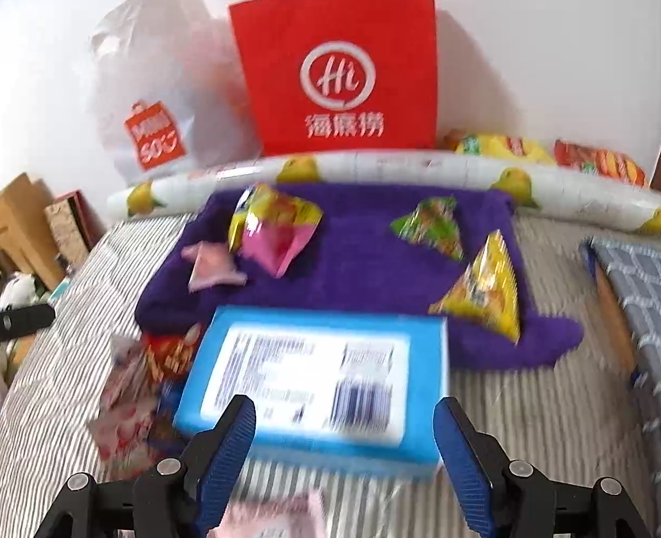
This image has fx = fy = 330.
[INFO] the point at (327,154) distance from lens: 37.1 centimetres.
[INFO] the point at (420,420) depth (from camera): 15.0 centimetres.
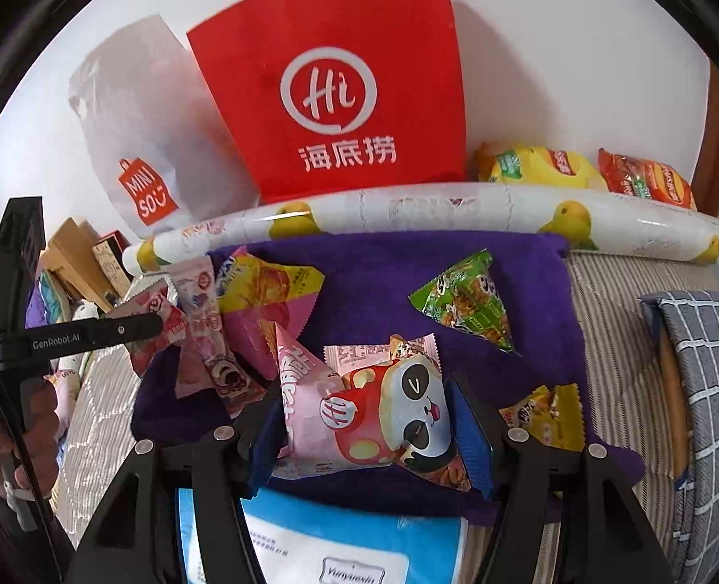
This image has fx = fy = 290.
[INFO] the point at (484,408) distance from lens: 8.3 centimetres.
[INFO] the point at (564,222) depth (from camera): 19.2 centimetres.
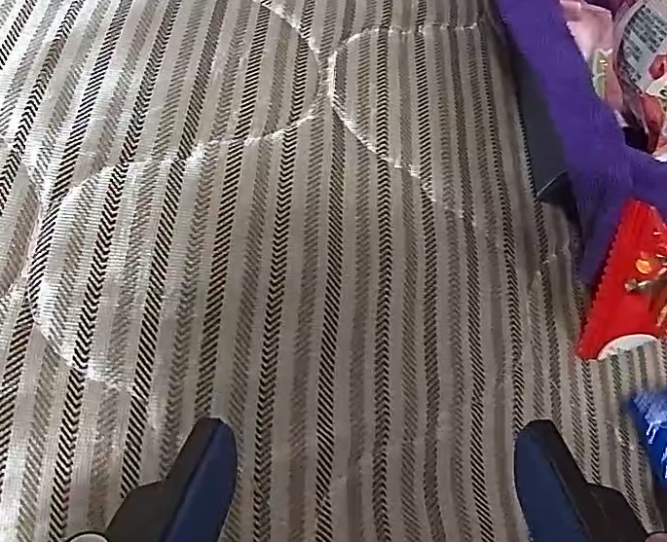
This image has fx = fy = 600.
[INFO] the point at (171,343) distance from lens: 14.4 centimetres.
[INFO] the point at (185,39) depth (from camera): 18.2 centimetres.
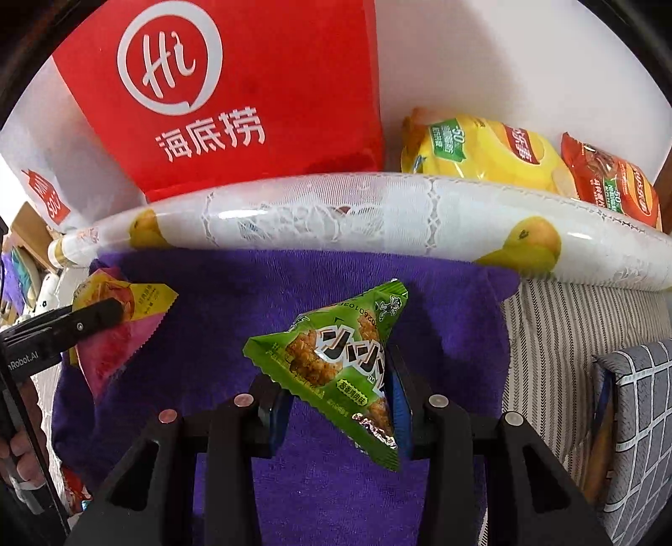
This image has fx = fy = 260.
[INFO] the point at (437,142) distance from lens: 15.7 centimetres.
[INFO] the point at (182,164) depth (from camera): 15.6 centimetres.
